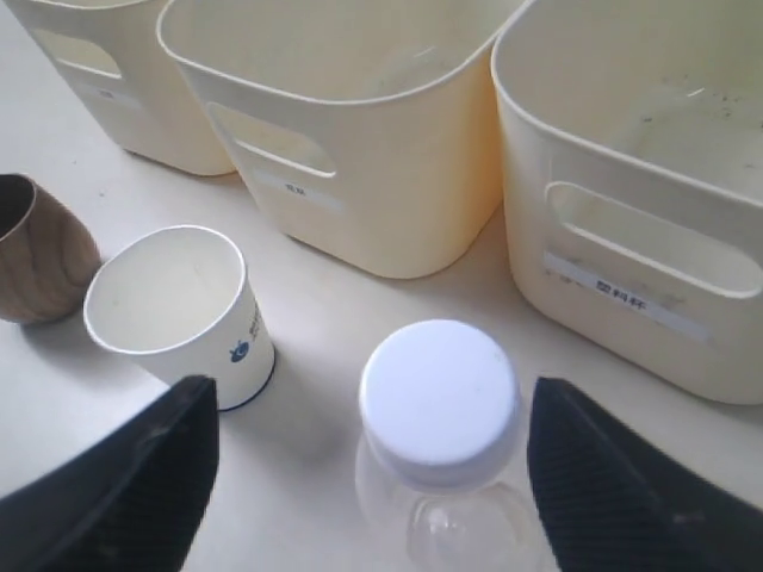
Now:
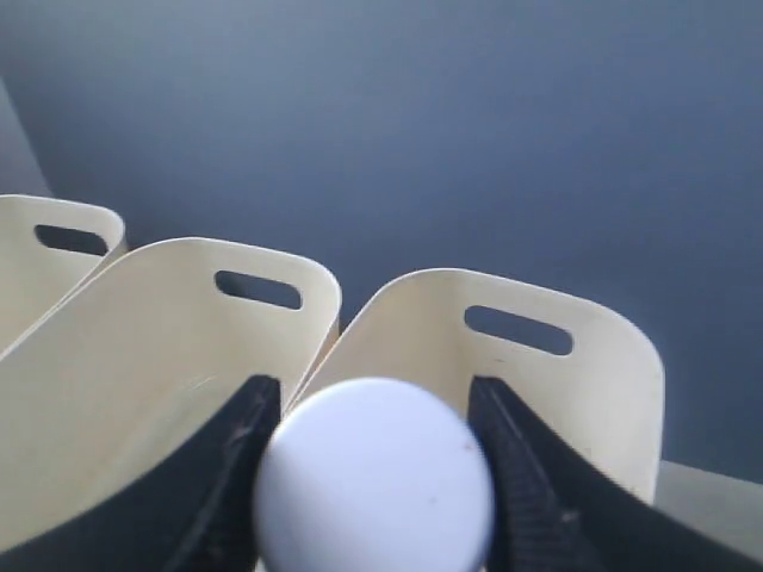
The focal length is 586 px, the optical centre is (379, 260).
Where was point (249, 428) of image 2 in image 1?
on the gripper
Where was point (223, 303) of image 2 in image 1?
out of view
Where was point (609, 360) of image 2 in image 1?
out of view
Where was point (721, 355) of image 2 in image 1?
out of view
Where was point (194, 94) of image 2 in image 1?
out of view
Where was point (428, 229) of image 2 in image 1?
out of view
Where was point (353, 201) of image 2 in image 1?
out of view
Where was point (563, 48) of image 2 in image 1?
out of view
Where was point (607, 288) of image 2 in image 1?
out of view
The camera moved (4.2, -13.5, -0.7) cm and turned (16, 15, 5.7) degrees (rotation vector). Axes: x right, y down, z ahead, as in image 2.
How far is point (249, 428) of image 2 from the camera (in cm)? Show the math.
In image 1: it moves with the camera, so can't triangulate
Depth ≈ 8.9 cm
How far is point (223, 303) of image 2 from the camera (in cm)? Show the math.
In image 1: out of view, so can't triangulate
Depth ≈ 46.7 cm
